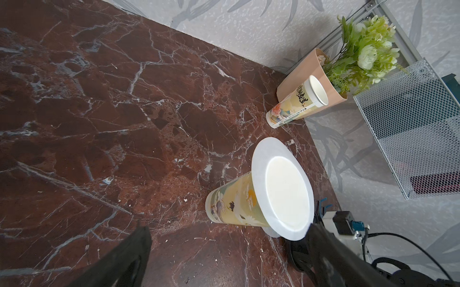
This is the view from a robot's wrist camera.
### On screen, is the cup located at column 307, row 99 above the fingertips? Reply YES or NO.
YES

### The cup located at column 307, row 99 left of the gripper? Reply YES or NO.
NO

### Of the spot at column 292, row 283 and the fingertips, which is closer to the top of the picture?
the fingertips

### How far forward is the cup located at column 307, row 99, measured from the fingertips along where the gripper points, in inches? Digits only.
15.1

